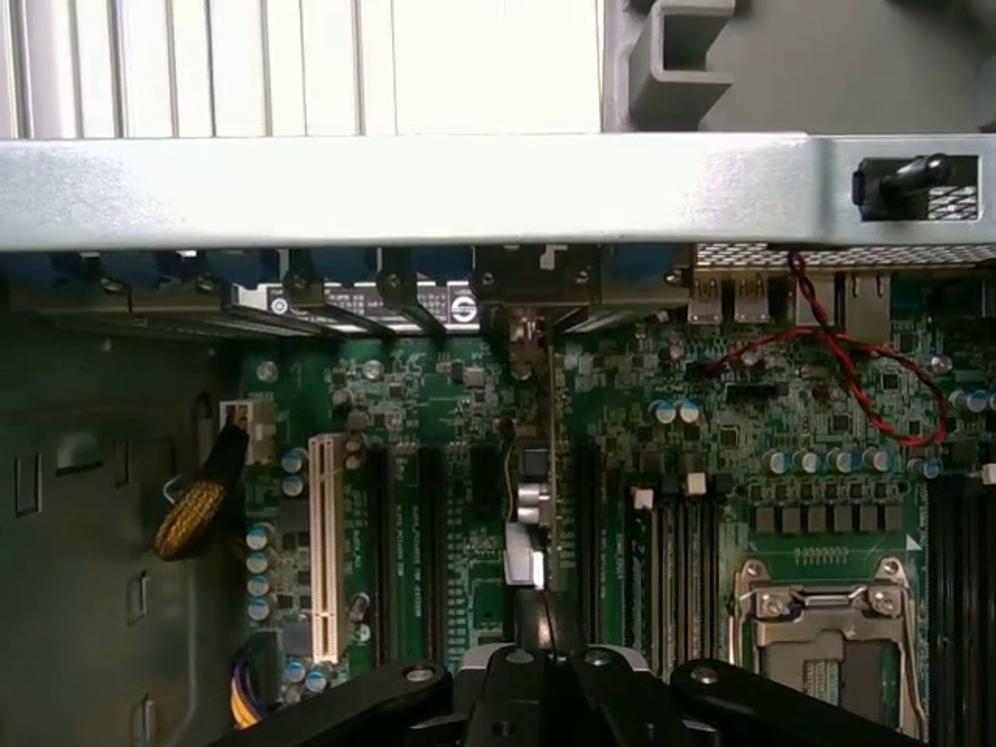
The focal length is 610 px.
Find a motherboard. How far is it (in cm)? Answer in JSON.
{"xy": [735, 517], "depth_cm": 24.6}
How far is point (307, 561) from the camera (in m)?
0.244
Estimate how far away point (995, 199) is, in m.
0.094
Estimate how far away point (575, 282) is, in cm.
13.4
